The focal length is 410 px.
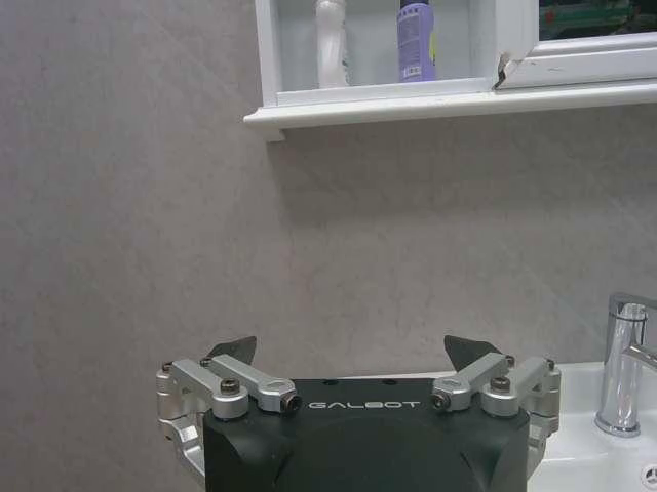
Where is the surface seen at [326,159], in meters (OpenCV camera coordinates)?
(-0.006, -0.131, 0.579)

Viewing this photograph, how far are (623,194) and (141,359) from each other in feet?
2.503

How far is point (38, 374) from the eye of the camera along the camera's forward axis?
63.1cm

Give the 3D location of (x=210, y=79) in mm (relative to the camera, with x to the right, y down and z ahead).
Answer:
(-173, -246, 573)

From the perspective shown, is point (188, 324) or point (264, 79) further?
point (188, 324)

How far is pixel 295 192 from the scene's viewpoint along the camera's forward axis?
0.586m

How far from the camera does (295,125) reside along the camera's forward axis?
1.557 feet

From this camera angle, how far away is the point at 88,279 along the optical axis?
612 mm

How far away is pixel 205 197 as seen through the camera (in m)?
0.592

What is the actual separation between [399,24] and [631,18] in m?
0.278

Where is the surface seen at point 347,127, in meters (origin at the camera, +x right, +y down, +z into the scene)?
(0.023, -0.176, 0.574)

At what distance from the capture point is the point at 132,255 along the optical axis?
0.605 m

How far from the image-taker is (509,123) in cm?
56.6

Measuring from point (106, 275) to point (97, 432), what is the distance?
25.9cm

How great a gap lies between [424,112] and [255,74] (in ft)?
0.852

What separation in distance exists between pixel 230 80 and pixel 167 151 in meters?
0.137

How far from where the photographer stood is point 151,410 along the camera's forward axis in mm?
640

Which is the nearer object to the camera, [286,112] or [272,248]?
[286,112]

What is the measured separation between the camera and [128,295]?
24.12 inches

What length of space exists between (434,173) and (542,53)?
0.630 ft

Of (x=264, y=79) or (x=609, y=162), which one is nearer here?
(x=264, y=79)
